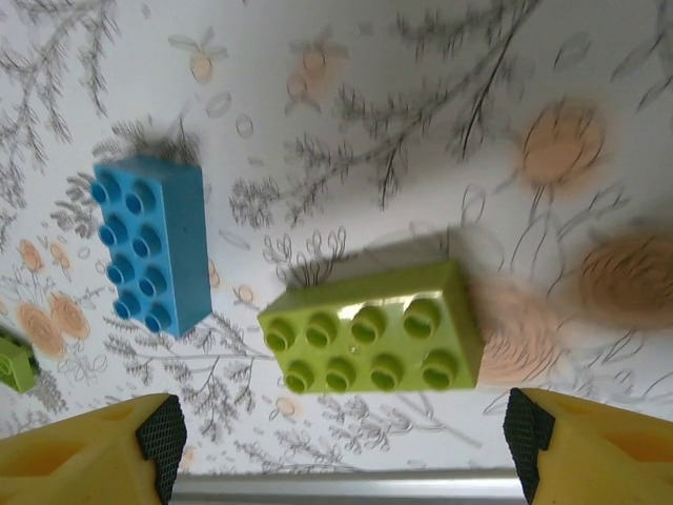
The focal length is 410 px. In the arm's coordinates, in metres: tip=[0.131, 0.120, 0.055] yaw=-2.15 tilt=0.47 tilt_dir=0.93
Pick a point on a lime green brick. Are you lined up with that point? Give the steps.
Lime green brick: pixel (395, 330)
Going straight down, the gripper lands at: (388, 341)
Offset right in the image ≈ 0.001 m
Offset up in the image ≈ 0.004 m
Image right, in the arm's axes = (cos(yaw), sin(yaw)) = (cos(-2.15), sin(-2.15)) = (-0.547, -0.837)
Image up, in the arm's axes = (-sin(yaw), cos(yaw)) = (0.837, -0.547)
Move = offset right × image right + offset up × image up = 0.001 × (-0.547, -0.837) + 0.004 × (0.837, -0.547) = (0.003, -0.003) m
New position = tip + move = (0.131, 0.120) + (0.003, -0.003) = (0.134, 0.117) m
Length of the move = √(0.003² + (-0.003)²) = 0.004 m
Lined up (within 0.02 m)? 0.004 < 0.02, so yes
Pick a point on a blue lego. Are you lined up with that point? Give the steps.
Blue lego: pixel (148, 197)
Going straight down, the gripper lands at: (388, 341)
Offset right in the image ≈ -0.082 m
Offset up in the image ≈ 0.035 m
Image right, in the arm's axes = (cos(yaw), sin(yaw)) = (cos(-2.15), sin(-2.15)) = (-0.547, -0.837)
Image up, in the arm's axes = (-sin(yaw), cos(yaw)) = (0.837, -0.547)
Move = offset right × image right + offset up × image up = -0.082 × (-0.547, -0.837) + 0.035 × (0.837, -0.547) = (0.074, 0.049) m
New position = tip + move = (0.131, 0.120) + (0.074, 0.049) = (0.205, 0.169) m
Length of the move = √(0.074² + 0.049²) = 0.089 m
Lined up (within 0.02 m)? 0.089 ≥ 0.02, so no
